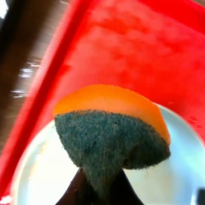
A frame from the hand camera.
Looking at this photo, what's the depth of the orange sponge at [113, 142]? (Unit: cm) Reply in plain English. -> The camera is separated from the orange sponge at [113, 142] by 7.2 cm.
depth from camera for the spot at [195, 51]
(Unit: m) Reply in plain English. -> The distance between the lens and the spot at [195, 51] is 0.187 m.
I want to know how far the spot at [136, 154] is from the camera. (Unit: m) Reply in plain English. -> The z-distance from the camera to the spot at [136, 154] is 0.081 m.
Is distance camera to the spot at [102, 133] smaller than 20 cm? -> Yes.
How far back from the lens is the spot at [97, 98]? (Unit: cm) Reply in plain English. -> The spot at [97, 98] is at a depth of 7.9 cm.
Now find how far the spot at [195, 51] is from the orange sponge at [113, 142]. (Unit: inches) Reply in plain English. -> The 3D distance between the orange sponge at [113, 142] and the spot at [195, 51] comes to 6.3 in.
